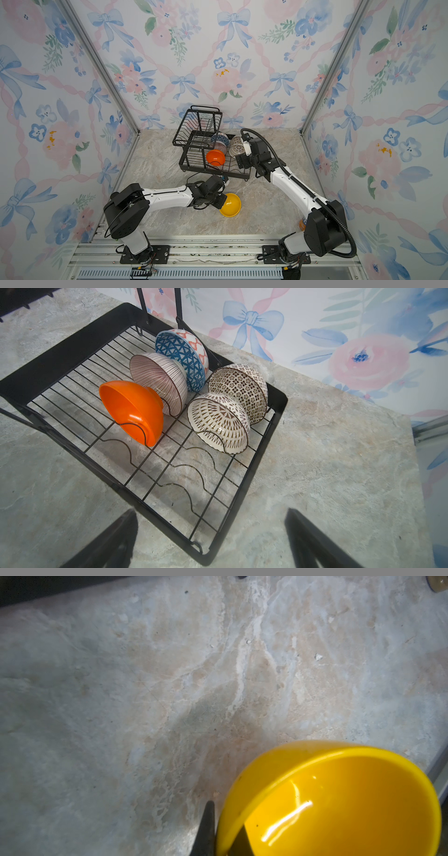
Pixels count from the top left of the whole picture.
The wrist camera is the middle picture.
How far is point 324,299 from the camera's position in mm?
293

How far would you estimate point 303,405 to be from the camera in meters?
0.38

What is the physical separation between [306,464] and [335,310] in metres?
0.28

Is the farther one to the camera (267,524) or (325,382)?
(325,382)

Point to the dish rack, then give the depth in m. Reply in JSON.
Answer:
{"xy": [61, 360], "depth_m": 0.298}

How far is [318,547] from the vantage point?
5.8 centimetres

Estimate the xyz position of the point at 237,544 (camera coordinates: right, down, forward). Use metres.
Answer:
(0.042, 0.178, 0.257)

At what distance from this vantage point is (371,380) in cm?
36.8

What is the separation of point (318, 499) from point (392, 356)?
0.31 m

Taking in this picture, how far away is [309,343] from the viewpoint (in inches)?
14.13

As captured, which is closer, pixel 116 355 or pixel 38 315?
pixel 116 355

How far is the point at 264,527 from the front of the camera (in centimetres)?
26.9

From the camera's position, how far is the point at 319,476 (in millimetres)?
314

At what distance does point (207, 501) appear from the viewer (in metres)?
0.28

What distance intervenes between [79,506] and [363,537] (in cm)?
49.0

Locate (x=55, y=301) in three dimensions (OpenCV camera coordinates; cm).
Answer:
(-42.6, -32.8, 43.0)

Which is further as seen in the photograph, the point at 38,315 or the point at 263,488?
the point at 38,315

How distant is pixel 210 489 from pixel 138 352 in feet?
1.14
